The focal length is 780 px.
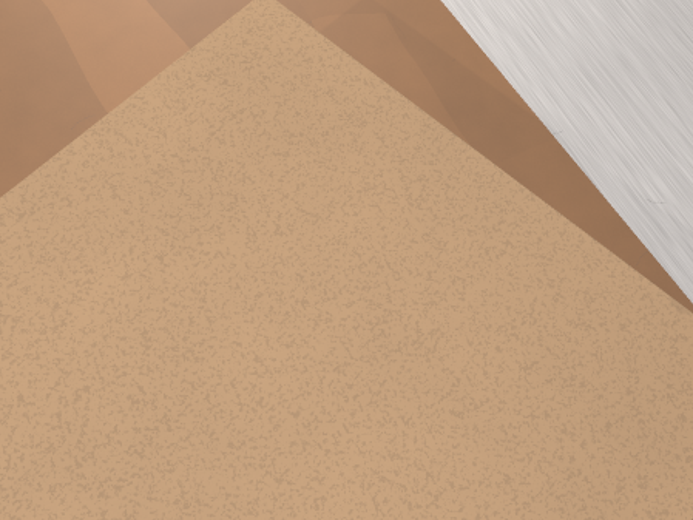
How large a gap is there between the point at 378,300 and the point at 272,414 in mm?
52

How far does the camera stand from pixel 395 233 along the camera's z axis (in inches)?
10.72

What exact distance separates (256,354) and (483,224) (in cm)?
9.3

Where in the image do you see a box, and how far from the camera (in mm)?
(280,377), 247 mm

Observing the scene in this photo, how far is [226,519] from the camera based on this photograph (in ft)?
0.748

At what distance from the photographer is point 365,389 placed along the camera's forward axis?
0.248 meters

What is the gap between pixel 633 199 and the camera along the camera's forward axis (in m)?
0.352

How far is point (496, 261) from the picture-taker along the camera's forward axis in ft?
0.891

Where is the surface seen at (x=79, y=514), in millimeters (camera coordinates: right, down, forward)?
(-77, 73, 225)

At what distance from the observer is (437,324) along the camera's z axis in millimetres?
260

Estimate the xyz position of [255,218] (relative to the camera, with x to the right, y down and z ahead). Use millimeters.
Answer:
(-31, -14, 270)

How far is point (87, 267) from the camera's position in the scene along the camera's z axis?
25.6 centimetres

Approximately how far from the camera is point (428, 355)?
0.836ft
